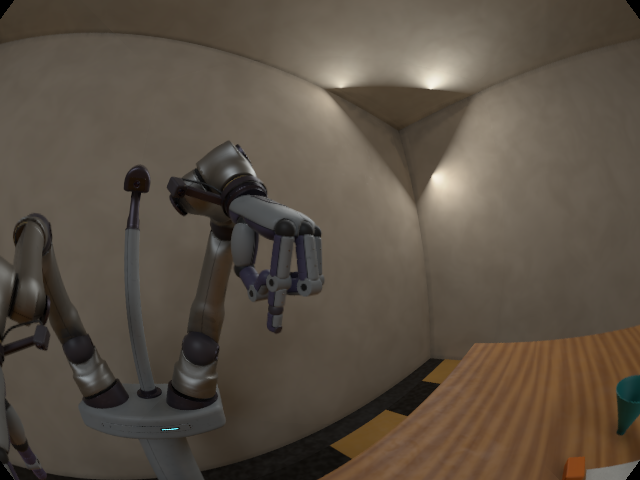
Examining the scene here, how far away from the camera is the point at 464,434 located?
0.341 m

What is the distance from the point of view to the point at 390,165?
249.6 cm

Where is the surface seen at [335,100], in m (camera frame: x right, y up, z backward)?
(0.160, 1.438, -2.118)

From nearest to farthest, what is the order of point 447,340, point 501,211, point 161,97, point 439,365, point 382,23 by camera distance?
point 161,97 < point 382,23 < point 501,211 < point 439,365 < point 447,340

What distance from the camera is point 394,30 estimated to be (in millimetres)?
1300

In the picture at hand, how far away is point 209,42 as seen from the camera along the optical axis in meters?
1.251

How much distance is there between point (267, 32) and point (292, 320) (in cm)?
213.8

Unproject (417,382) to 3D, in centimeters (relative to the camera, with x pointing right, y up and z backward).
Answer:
(95.7, -139.8, -186.7)

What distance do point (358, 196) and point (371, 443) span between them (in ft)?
6.369

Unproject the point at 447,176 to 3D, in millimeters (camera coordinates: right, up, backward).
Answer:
(1464, 729, -2350)

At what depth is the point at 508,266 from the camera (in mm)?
1791

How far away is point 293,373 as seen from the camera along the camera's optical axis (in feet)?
4.339

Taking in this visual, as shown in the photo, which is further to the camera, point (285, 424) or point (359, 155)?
point (359, 155)

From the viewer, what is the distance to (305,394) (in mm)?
1337

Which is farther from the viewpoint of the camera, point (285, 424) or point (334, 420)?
point (334, 420)

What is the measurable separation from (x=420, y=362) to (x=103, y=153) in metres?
3.301

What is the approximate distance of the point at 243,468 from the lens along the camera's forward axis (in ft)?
2.855

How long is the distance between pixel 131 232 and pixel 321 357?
4.507 ft

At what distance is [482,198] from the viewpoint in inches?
79.85

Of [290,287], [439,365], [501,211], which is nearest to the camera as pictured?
[290,287]

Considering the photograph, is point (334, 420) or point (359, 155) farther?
point (359, 155)

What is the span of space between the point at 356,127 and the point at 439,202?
4.140ft

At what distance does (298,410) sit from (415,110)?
10.597 ft
